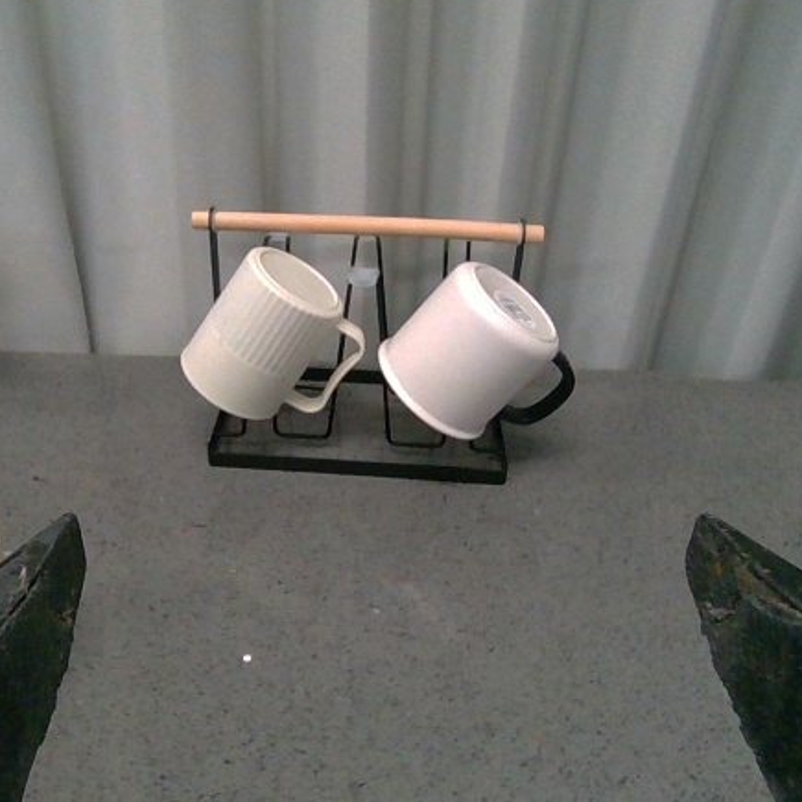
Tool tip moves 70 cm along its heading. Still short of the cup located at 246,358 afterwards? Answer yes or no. No.
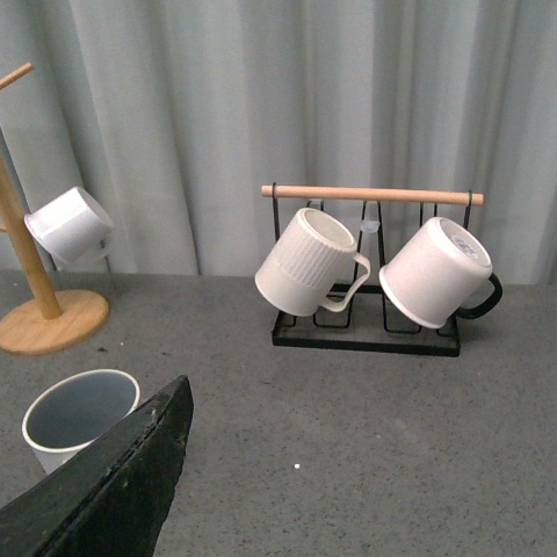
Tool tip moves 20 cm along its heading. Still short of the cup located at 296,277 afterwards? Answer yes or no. Yes.
